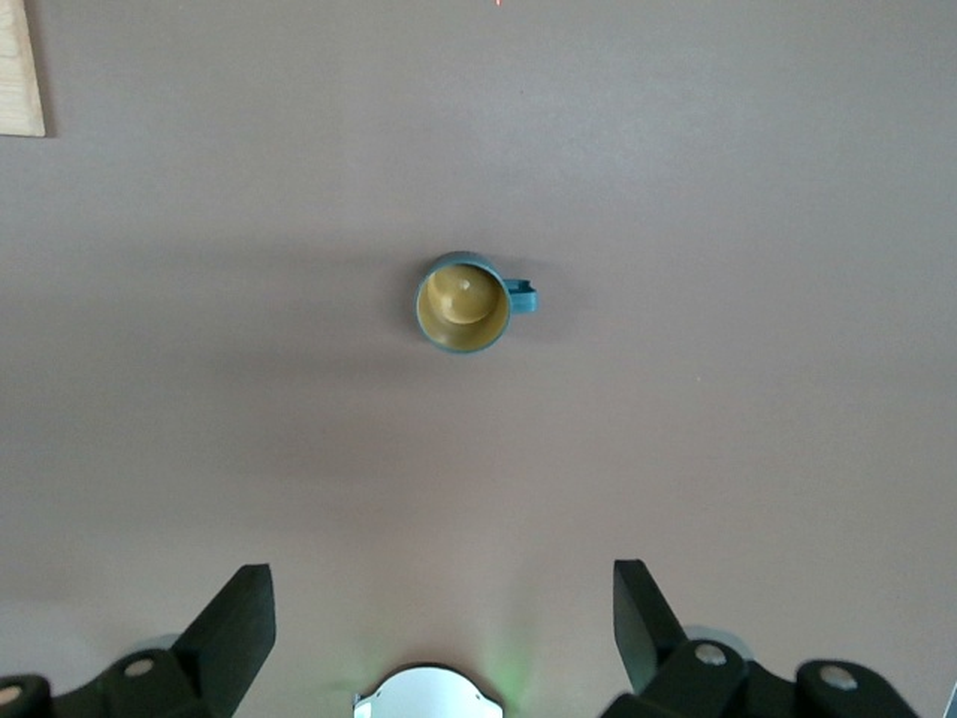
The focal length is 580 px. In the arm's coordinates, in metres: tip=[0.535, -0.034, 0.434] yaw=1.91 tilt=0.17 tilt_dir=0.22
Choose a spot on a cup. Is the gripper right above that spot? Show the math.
Cup: at (467, 305)
Spot straight below the gripper: (475, 300)
Gap right in the picture ≈ -0.008 m
Gap up in the picture ≈ -0.006 m
Picture right, in the arm's axes = (cos(yaw), sin(yaw)) = (cos(1.91), sin(1.91)) = (-0.333, 0.943)
Picture up, in the arm's axes = (-sin(yaw), cos(yaw)) = (-0.943, -0.333)
Move = gap right × picture right + gap up × picture up = -0.008 × (-0.333, 0.943) + (-0.006) × (-0.943, -0.333) = (0.008, -0.006) m
Goal = tip + move = (0.535, -0.034) + (0.008, -0.006) = (0.543, -0.040) m
Length of the move = √(0.008² + (-0.006)²) = 0.010 m
Lined up (within 0.02 m)? 0.010 < 0.02, so yes
